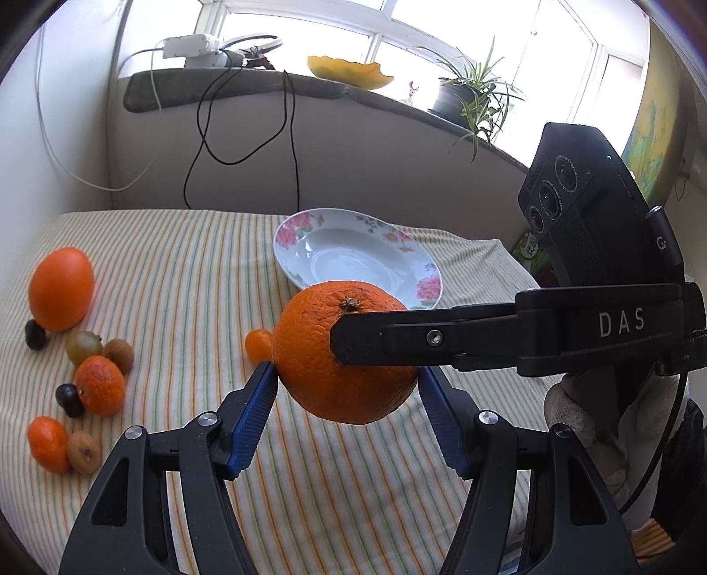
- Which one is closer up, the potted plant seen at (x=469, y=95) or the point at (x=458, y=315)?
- The point at (x=458, y=315).
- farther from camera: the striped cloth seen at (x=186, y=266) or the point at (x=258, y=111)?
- The point at (x=258, y=111).
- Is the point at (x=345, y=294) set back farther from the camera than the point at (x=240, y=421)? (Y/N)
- Y.
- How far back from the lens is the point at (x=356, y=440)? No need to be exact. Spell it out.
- Six inches.
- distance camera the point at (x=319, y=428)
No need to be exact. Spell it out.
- Six inches.
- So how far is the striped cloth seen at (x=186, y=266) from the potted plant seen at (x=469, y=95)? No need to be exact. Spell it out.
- Twenty-four inches.
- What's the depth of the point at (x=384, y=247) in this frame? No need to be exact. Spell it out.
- Thirteen inches.
